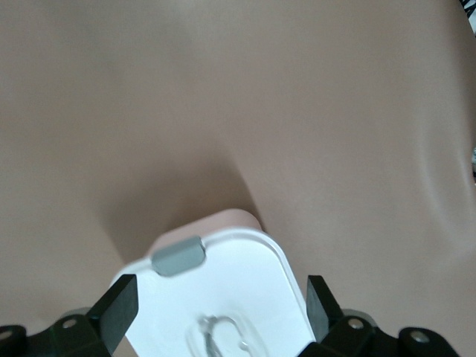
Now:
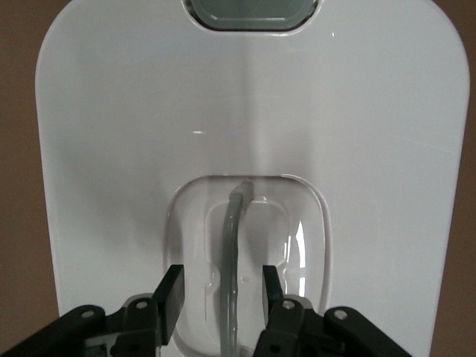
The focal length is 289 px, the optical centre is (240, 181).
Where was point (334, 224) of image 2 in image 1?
[253, 321]
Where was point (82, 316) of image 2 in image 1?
on the gripper
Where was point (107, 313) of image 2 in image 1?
on the gripper
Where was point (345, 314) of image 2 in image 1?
on the gripper
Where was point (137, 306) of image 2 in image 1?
on the gripper
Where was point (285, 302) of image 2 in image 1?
on the gripper
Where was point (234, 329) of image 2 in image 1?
out of view
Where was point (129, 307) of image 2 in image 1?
on the gripper
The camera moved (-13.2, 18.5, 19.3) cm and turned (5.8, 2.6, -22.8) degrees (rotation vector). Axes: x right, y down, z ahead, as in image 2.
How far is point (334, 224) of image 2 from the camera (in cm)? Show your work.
Match in image 1: (253, 321)
Lens distortion: small
Without the rotation = (253, 321) rotated by (-5.8, -2.6, 22.8) degrees = (176, 350)
Shift in x = 176 - 334 = -158 px
Pixels from centre = 176 - 240 = -64 px
Depth = (focal length * move right - pixels from centre * move ahead) / shift = (289 * (-13.2) - (-64) * 19.3) / (-158) = (-3814.8 - (-1235.2)) / (-158) = -2579.6 / (-158) = 16.3 cm
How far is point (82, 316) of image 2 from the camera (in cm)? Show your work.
Match in image 1: it moves with the camera, so can't triangulate
Estimated depth ~ 10.6 cm
